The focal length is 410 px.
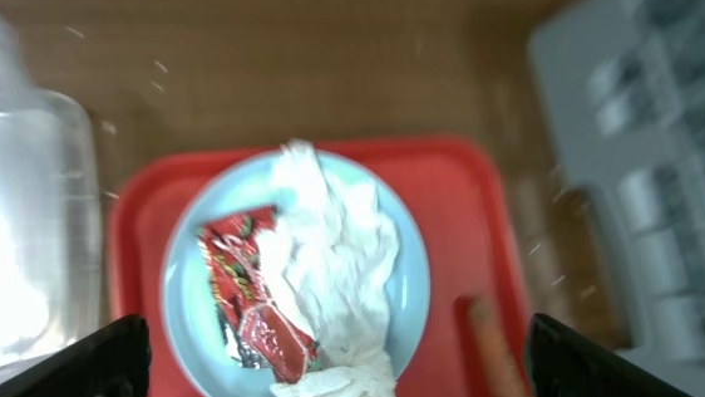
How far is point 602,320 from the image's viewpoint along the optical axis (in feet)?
1.259

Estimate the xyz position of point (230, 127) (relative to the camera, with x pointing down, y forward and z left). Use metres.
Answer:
(-0.054, 0.307, 0.093)

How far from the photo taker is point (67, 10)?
0.285 m

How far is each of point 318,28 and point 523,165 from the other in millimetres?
227

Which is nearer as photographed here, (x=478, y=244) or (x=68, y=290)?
(x=68, y=290)

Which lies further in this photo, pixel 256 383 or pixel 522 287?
pixel 522 287

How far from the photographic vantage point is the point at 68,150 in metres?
0.262

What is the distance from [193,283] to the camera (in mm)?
270

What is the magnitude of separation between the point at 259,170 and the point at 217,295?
0.091 meters

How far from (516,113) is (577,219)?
0.386 feet

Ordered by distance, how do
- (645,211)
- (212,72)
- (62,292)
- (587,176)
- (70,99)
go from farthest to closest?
1. (587,176)
2. (645,211)
3. (212,72)
4. (70,99)
5. (62,292)

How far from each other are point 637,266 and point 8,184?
469mm

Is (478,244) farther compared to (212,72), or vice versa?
(478,244)

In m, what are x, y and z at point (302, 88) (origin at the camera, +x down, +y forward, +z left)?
(-0.090, 0.332, 0.041)

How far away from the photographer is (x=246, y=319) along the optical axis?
0.895ft

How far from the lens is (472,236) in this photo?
354 mm

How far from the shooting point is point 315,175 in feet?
1.006

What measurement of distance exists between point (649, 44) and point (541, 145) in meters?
0.115

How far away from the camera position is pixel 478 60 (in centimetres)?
39.5

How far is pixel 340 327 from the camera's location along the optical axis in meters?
0.300

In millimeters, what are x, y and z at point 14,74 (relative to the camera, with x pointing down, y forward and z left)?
(-84, 266, 230)

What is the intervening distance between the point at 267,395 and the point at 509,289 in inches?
8.23

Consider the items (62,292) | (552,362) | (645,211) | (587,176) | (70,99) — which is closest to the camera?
(552,362)
